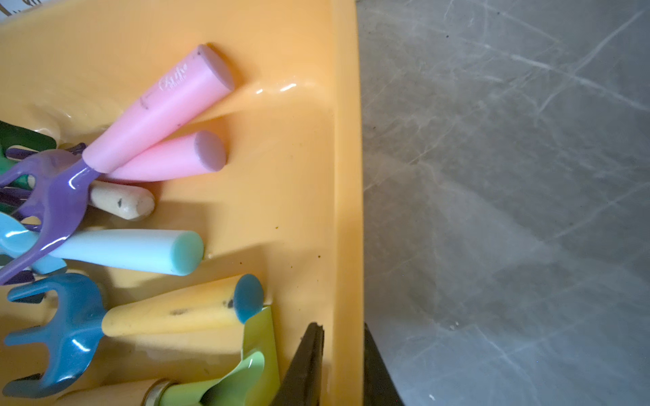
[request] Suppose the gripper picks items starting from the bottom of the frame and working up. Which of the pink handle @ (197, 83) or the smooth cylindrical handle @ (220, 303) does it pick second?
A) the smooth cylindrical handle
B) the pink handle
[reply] B
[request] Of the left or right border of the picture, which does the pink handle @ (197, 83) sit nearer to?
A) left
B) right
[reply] A
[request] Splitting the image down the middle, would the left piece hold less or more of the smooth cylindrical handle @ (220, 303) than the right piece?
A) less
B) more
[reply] B
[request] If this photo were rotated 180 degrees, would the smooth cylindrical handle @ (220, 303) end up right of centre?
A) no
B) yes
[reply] B
